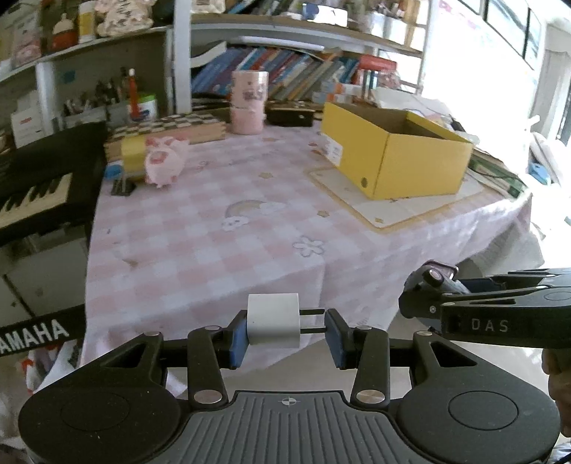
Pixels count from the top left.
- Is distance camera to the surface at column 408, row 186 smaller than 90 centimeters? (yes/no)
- yes
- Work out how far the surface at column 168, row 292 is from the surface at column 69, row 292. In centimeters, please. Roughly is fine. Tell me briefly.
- roughly 93 centimeters
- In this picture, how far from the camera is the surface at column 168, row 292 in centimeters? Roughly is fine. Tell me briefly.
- 26 centimeters from the camera.
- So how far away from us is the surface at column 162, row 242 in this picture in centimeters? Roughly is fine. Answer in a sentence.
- I'd estimate 32 centimeters.
